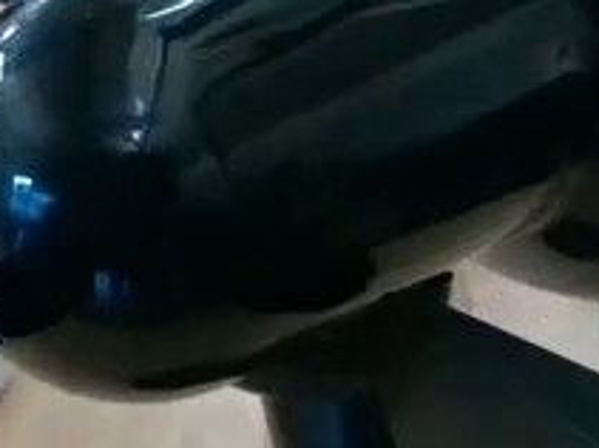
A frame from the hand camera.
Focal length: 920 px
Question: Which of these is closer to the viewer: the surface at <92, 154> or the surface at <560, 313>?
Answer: The surface at <92, 154>

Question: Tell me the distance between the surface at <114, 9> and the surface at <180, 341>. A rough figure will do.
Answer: 3 cm

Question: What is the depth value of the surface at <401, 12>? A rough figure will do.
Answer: 10 cm

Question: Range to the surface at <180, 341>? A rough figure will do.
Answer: 9 cm

